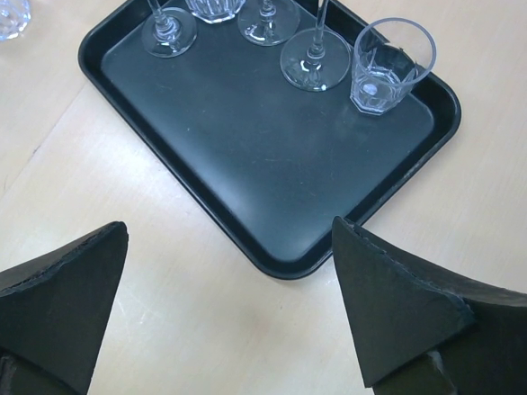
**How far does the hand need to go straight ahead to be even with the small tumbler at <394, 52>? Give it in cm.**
21.9 cm.

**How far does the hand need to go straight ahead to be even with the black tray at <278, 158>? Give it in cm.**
15.9 cm.

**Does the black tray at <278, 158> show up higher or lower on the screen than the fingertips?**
Higher.

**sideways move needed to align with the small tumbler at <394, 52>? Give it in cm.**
Right: 14.8 cm.

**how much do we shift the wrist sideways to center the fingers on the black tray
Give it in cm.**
Right: 4.3 cm.

